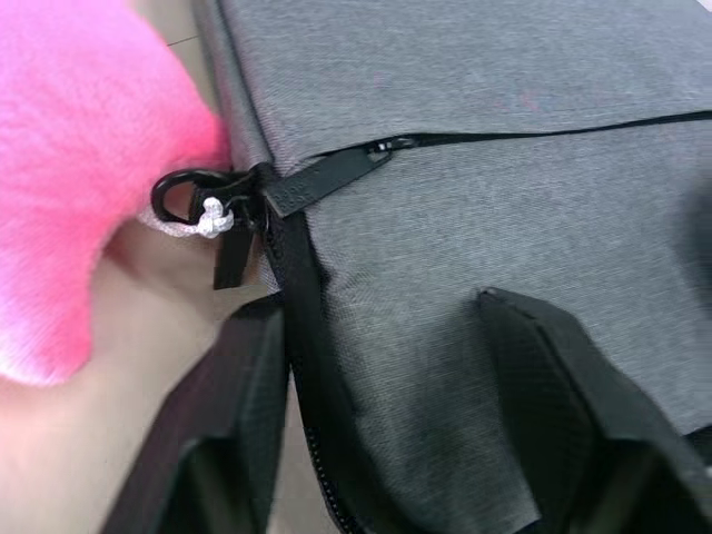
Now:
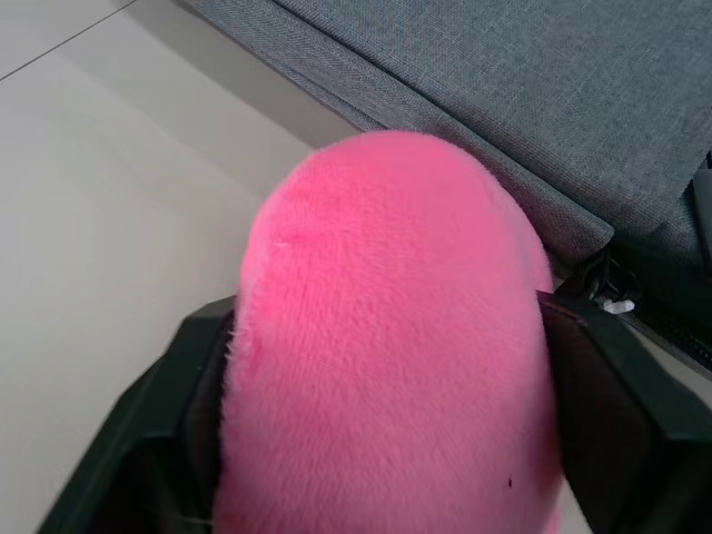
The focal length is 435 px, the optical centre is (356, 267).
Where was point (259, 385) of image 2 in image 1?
out of view
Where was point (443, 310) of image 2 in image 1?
out of view
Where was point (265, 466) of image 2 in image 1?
out of view
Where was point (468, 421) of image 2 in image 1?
out of view
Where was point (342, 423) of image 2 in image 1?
out of view
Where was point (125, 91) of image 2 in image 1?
out of view
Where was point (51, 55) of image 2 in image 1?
out of view
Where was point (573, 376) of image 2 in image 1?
on the gripper
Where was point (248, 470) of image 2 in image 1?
out of view
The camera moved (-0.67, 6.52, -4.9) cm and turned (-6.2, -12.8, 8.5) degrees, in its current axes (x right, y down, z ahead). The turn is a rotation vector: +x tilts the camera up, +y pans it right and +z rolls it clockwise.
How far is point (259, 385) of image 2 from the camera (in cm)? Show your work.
In image 1: out of view, so can't triangulate
Estimated depth ≈ 6.5 cm
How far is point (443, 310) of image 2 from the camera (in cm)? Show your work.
In image 1: out of view, so can't triangulate
Estimated depth ≈ 7.0 cm
